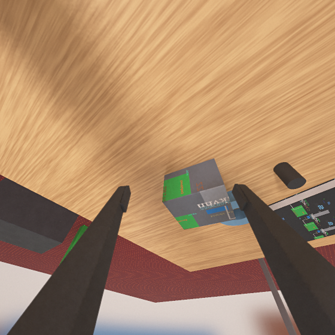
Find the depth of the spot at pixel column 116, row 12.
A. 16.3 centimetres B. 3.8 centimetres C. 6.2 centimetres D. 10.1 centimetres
D
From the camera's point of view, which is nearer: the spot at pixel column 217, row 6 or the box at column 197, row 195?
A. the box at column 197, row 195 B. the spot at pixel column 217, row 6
B
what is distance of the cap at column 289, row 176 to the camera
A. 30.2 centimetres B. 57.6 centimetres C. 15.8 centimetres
C
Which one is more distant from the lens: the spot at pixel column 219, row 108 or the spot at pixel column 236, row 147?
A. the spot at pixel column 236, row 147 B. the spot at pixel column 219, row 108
A
